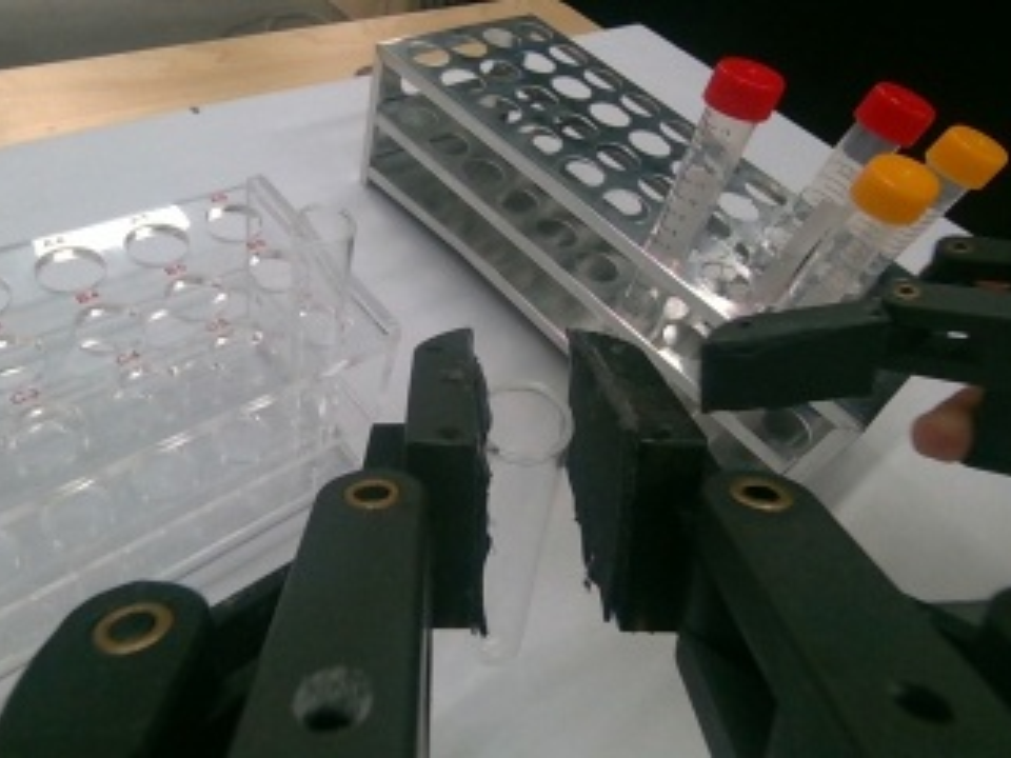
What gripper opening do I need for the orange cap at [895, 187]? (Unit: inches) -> 0.8 in
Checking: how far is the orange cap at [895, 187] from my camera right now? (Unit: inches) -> 7.7 in
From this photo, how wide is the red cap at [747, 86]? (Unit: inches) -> 0.8 in
